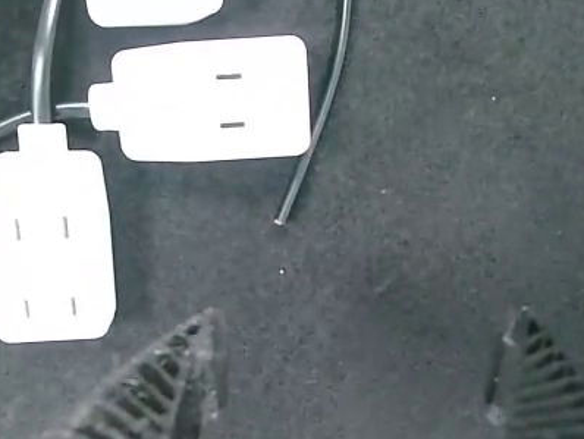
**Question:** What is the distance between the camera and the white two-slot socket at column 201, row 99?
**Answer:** 6.7 in

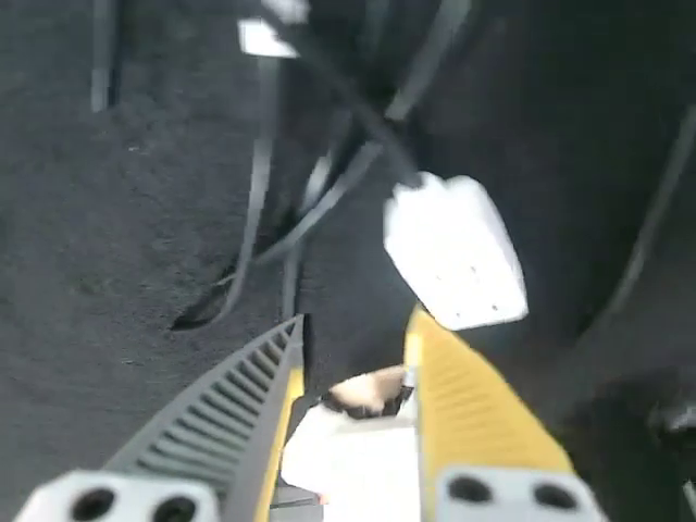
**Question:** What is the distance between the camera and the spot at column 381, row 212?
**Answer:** 6.1 in

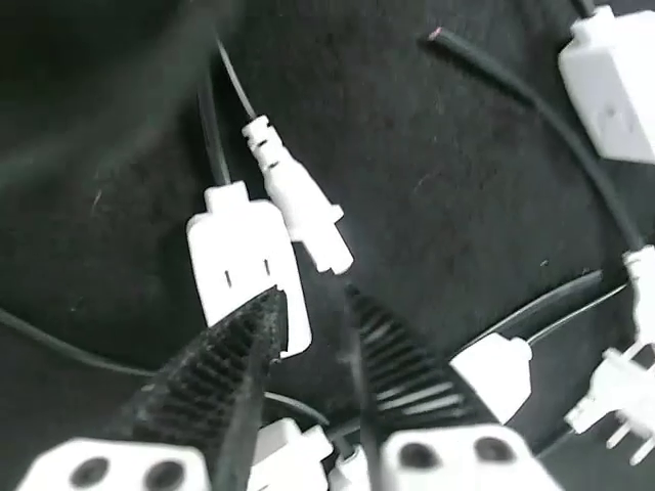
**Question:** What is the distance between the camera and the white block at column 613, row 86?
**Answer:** 6.3 in

